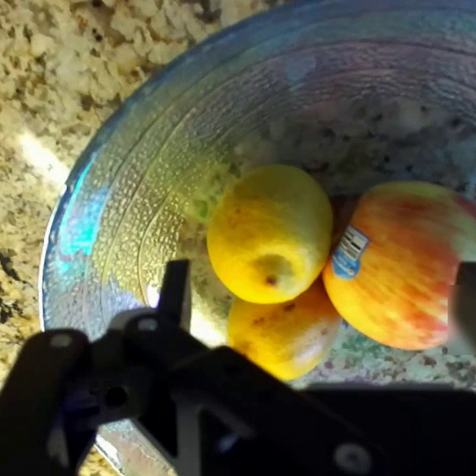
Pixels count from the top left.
When the yellow-green fruit seen at (x=270, y=225) is moved to the larger reddish-yellow fruit seen at (x=420, y=230), does it go right or left in the photo?
right

Is the yellow-green fruit seen at (x=270, y=225) more than 0.08 meters wide from edge to edge? Write 1 for yes and 0 for no.
0

